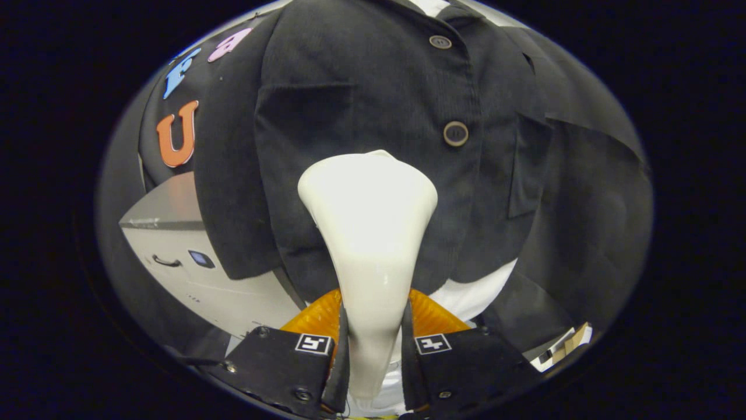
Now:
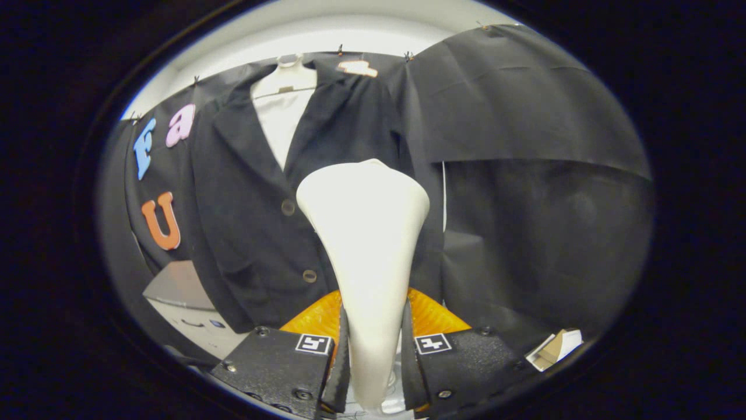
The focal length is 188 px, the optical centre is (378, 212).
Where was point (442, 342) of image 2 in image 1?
on the gripper
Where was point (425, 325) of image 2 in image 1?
on the gripper
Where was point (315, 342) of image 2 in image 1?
on the gripper
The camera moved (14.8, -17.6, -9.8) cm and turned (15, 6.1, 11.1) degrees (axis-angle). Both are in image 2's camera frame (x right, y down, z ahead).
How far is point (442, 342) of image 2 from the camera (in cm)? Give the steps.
Match in image 1: it moves with the camera, so can't triangulate
Estimated depth ≈ 6.0 cm
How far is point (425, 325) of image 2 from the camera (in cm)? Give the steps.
Match in image 1: it moves with the camera, so can't triangulate
Estimated depth ≈ 8.3 cm
